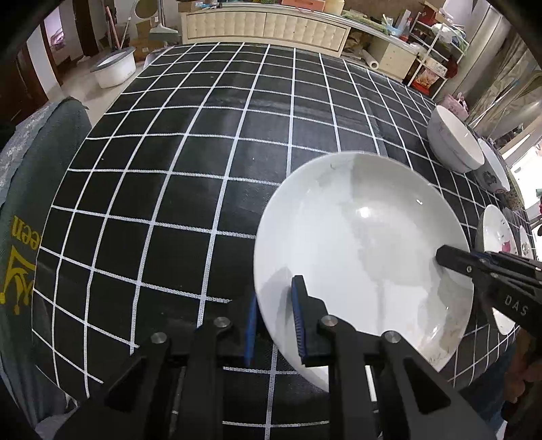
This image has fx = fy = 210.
So how far away from us is the point at (365, 113) in this picture? A rough figure will do. -> In camera coordinates, the point at (365, 113) has a depth of 23 cm.
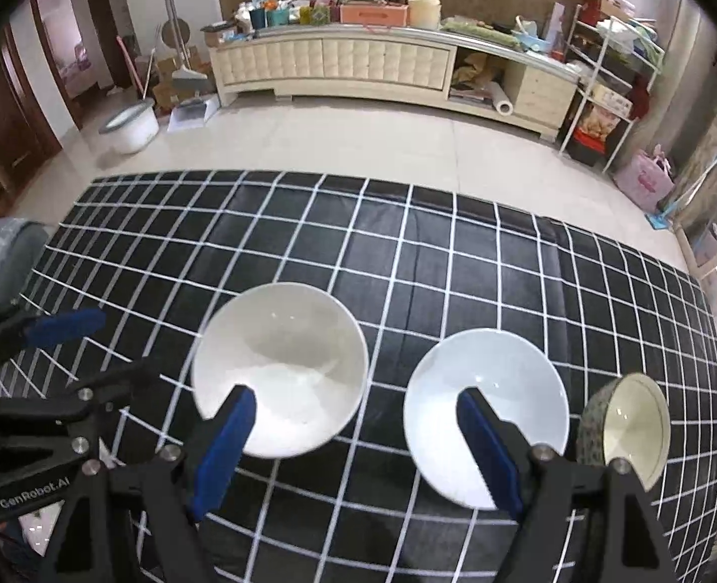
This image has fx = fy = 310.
So how far away from us is the cream sideboard @ (335, 62) in this picture? A rough figure will do. -> In camera coordinates, the cream sideboard @ (335, 62) has a depth of 109 cm.
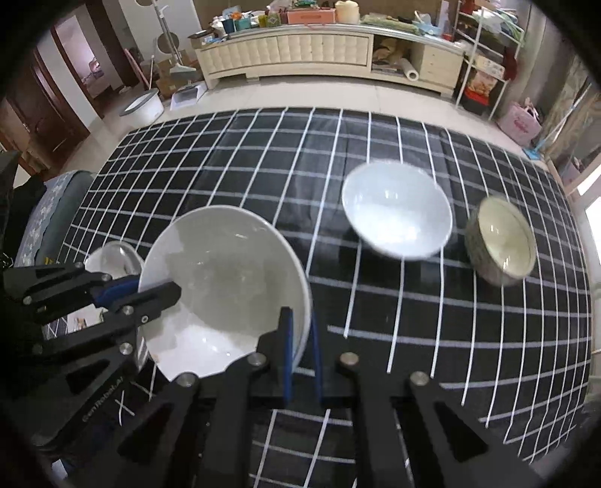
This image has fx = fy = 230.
So how far away from us is the smaller white bowl @ (396, 210) in this picture? A rough figure will do. -> In camera coordinates, the smaller white bowl @ (396, 210) has a depth of 25 cm.
